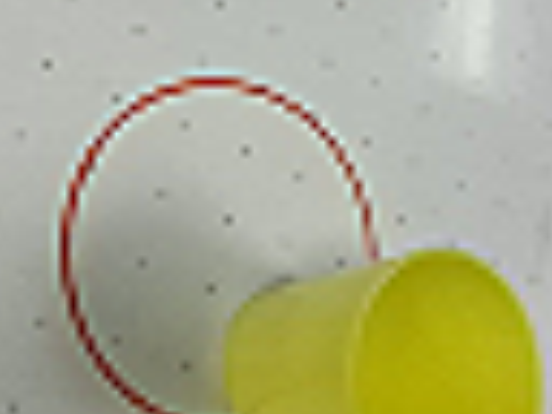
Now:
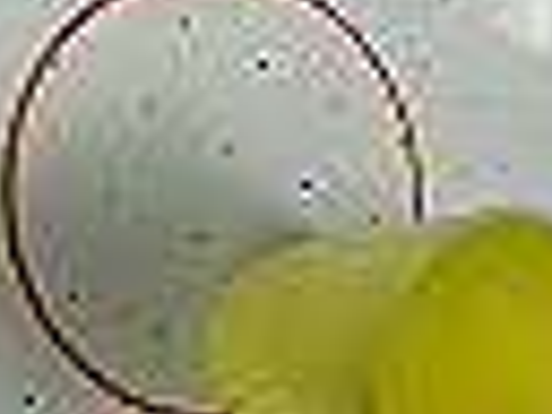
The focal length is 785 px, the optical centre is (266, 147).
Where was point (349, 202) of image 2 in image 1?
[319, 250]
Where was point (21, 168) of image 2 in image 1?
[74, 247]
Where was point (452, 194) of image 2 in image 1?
[394, 236]
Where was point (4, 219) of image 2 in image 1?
[64, 288]
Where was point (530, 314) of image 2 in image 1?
[459, 324]
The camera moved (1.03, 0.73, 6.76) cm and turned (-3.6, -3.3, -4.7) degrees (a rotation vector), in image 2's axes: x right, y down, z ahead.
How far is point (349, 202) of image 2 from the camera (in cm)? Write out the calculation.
Same point in image 1: (319, 250)
Lens distortion: small
Corrected for the turn = (319, 250) rotated by (3.6, 3.3, 4.7) degrees = (358, 206)
Parallax in x = 358 - 349 = 9 px, too small to triangulate
Depth ~ 23.3 cm
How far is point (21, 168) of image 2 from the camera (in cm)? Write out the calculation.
Same point in image 1: (74, 247)
Lens distortion: small
Corrected for the turn = (74, 247) rotated by (3.6, 3.3, 4.7) degrees = (117, 182)
Parallax in x = 117 - 21 = 96 px
Pixels from centre = 117 - 266 = -149 px
Depth = (focal length * move right - pixels from centre * move ahead) / parallax = (785 * 1.03 - (-149) * 6.76) / 96 = (808.55 - (-1007.24)) / 96 = 1815.79 / 96 = 18.9 cm
